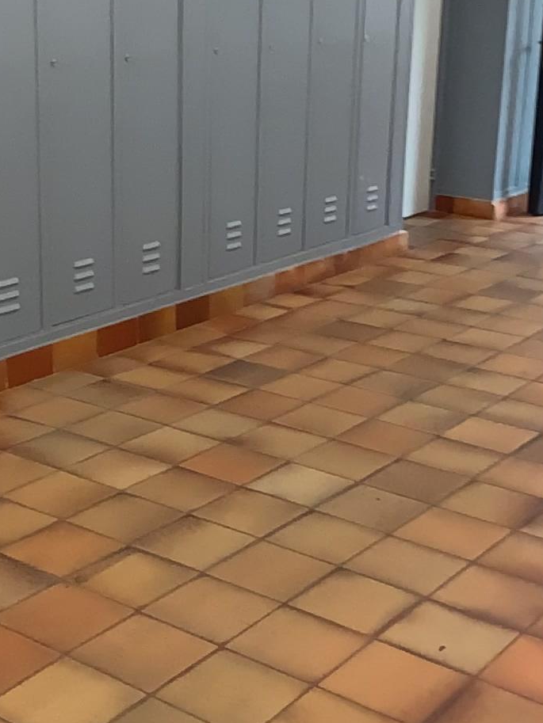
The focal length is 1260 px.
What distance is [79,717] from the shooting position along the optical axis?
103 inches

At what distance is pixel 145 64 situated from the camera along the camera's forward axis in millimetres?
4907

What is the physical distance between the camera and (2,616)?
299cm

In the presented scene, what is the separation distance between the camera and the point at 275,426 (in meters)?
4.25

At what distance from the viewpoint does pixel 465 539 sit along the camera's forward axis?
350 cm

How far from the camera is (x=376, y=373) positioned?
481 cm

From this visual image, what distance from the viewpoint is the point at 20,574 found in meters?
3.19

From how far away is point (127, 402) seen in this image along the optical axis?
14.4 feet

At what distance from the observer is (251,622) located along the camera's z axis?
3.02 meters
